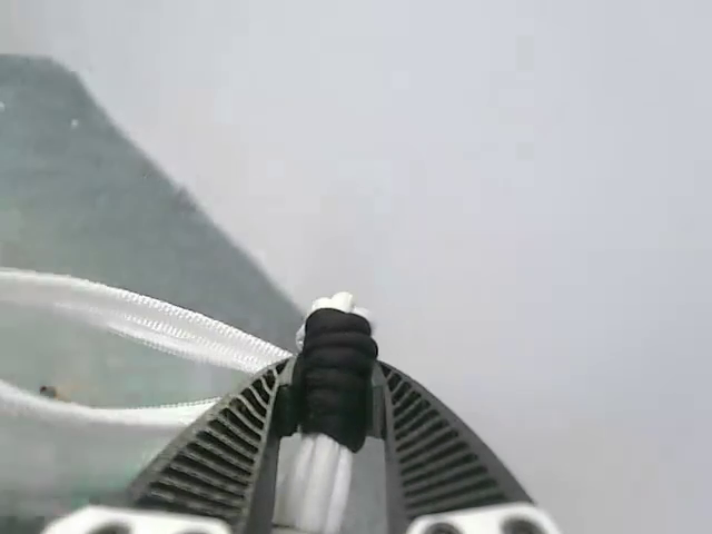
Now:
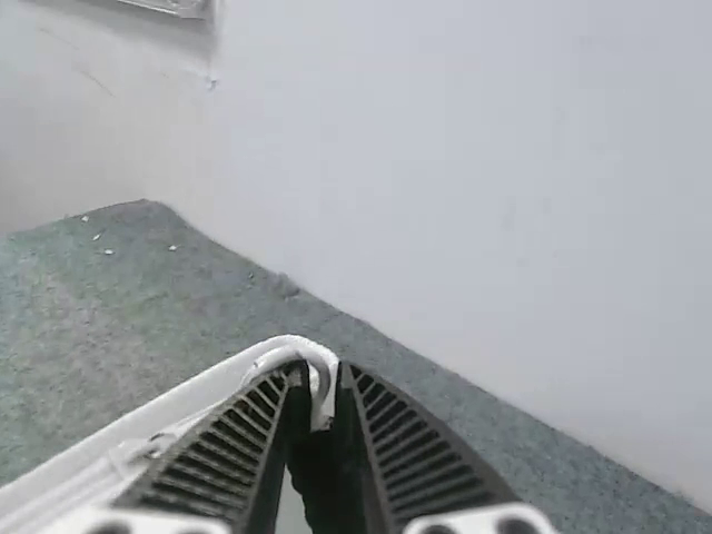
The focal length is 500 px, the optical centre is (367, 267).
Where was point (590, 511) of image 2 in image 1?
hidden
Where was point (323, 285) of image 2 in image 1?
[222, 211]
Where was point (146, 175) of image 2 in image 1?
[64, 39]
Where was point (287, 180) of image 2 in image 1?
[215, 100]
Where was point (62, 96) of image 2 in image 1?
out of view
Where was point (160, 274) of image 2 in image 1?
[56, 149]
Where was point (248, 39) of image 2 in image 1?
out of view
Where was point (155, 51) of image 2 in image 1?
out of view
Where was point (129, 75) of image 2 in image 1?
out of view
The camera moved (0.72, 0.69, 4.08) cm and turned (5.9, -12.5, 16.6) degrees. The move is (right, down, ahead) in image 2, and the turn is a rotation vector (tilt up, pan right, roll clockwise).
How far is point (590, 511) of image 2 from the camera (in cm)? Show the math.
In image 1: hidden, so can't triangulate
Estimated depth ≈ 35.0 cm
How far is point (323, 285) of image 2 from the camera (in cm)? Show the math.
In image 1: (222, 211)
Lens distortion: small
Without the rotation = (222, 211) rotated by (-5.9, 12.5, -16.6) degrees = (332, 290)
Parallax in x = 332 - 323 = 9 px, too small to triangulate
Estimated depth ≈ 51.3 cm
